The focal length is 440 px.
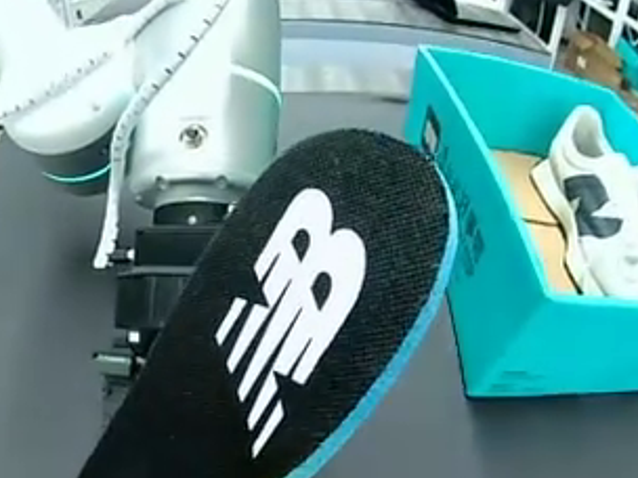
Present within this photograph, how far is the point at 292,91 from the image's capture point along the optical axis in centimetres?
67.4

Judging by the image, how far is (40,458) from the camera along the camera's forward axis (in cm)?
26.6

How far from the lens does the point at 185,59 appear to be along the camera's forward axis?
252 mm

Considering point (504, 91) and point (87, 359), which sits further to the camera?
point (504, 91)

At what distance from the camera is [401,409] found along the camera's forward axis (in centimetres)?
32.3

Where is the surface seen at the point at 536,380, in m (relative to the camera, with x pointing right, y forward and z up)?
(0.178, 0.310, -0.101)

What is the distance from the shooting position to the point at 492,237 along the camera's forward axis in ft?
1.030

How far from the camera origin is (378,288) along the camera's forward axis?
0.094 m

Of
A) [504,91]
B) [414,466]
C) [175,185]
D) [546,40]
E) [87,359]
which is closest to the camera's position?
[175,185]

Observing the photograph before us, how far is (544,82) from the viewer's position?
501 mm

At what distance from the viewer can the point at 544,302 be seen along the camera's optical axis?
9.34 inches

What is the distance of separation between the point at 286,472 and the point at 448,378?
0.945 ft

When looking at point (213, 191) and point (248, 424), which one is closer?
point (248, 424)

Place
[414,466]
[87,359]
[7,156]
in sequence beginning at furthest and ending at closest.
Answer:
[7,156] > [87,359] > [414,466]

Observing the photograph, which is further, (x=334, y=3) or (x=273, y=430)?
(x=334, y=3)

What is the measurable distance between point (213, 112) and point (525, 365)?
0.272 metres

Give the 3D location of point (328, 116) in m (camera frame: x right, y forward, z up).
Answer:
(0.018, 0.618, 0.177)

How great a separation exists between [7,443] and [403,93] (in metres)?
0.705

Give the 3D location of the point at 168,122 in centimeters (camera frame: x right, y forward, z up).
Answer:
(-8.5, 24.7, 7.2)

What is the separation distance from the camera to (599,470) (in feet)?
0.950

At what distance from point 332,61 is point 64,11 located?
5.127 feet

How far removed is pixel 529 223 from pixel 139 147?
1.402 feet

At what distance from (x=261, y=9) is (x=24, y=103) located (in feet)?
0.565
